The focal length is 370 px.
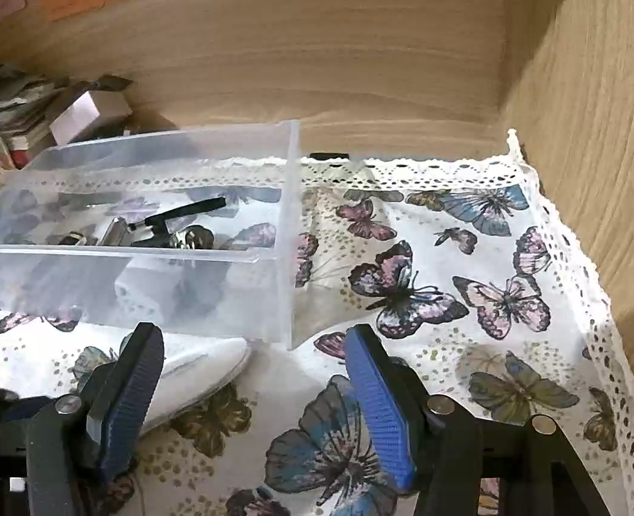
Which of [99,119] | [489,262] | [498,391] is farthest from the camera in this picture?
[99,119]

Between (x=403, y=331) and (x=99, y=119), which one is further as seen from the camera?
(x=99, y=119)

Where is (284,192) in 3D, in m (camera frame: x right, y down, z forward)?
(-0.018, -0.036, 0.205)

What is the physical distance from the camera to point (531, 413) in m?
0.16

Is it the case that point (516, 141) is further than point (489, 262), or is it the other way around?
point (516, 141)

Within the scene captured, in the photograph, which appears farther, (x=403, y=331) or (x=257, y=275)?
(x=403, y=331)

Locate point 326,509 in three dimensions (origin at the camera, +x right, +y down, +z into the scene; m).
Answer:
(0.010, 0.117, 0.146)

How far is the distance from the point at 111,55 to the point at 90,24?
51 millimetres

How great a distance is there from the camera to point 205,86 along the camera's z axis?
370mm

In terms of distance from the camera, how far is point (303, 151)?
0.42 metres

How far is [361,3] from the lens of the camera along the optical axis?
1.001 feet

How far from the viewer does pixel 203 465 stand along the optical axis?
0.16 metres

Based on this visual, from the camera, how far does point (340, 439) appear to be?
17.5cm

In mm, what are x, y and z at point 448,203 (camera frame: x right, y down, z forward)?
(122, -48, 324)

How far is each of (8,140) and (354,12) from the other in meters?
0.40

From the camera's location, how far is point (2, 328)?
207 mm

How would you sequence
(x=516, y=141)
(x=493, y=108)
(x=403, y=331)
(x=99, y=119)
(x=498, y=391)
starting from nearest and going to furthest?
(x=498, y=391) → (x=403, y=331) → (x=516, y=141) → (x=99, y=119) → (x=493, y=108)

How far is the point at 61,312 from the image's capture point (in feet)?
0.71

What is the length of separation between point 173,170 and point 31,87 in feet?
0.75

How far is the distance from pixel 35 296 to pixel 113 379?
0.631 feet

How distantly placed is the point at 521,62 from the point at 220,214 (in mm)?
330

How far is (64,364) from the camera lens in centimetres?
19.7

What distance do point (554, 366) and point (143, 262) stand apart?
255mm
